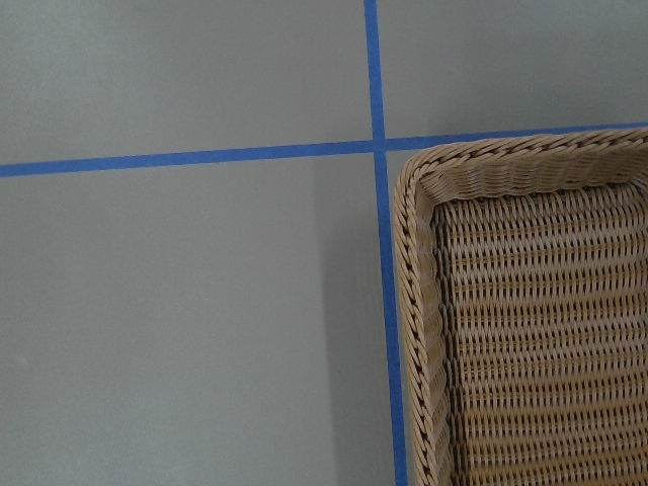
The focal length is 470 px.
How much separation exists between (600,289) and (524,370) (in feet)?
0.283

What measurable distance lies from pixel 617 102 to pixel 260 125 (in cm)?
29.3

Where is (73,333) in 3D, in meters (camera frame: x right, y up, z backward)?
(-0.208, -0.074, -0.389)

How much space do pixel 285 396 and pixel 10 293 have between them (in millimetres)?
244

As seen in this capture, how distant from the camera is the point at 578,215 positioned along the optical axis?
1.196ft

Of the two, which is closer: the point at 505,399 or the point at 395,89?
the point at 505,399

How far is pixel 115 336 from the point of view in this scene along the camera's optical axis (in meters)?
0.388

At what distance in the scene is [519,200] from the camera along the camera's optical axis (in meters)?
0.366

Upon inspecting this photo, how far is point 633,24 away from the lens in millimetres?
385

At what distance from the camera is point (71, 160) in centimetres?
38.9

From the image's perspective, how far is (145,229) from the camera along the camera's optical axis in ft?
1.276

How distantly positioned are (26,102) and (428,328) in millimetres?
372

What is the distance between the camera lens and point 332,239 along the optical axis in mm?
387

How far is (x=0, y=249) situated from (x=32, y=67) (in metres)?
0.154

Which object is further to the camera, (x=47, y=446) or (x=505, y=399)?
(x=47, y=446)

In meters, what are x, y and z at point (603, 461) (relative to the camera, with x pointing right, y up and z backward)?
(0.213, -0.165, -0.357)

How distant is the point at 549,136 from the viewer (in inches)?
12.35

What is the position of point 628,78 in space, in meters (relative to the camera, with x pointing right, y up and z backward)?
(0.250, 0.137, -0.385)

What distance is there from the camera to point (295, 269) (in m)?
0.387

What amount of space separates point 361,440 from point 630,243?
263 millimetres

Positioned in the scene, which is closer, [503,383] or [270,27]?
[503,383]
